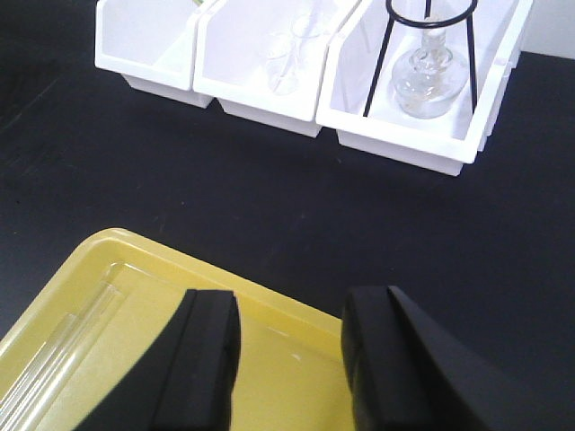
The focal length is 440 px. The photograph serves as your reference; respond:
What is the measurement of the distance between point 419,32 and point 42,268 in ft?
1.515

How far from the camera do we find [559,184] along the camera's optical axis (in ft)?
1.424

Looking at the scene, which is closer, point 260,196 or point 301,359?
point 301,359

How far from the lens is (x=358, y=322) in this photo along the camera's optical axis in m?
0.102

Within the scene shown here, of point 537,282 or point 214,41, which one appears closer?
point 537,282

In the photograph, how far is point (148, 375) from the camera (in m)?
0.078

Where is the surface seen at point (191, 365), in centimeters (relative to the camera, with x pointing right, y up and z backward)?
(-1.7, -3.0, -8.1)

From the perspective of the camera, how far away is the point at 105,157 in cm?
56.5

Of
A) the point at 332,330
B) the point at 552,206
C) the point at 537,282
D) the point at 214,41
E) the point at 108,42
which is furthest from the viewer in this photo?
the point at 108,42

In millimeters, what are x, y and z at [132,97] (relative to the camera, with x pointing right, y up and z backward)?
(-216, 145, -628)

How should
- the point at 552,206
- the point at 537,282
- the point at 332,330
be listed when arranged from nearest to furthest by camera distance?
the point at 332,330
the point at 537,282
the point at 552,206

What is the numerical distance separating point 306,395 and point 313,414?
0.014 meters

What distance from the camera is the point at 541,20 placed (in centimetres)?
50.9

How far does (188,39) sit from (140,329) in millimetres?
317

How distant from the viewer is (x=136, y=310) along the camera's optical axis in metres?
0.428

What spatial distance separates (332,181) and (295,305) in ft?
0.525

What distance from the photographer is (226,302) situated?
0.104 meters

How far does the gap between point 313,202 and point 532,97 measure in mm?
275

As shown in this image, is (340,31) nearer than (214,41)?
Yes

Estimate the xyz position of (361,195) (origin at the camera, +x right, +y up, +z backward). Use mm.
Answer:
(78, 6, -464)

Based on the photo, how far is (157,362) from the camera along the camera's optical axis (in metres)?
0.082

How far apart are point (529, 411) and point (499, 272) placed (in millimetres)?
362

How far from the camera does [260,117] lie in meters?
0.535
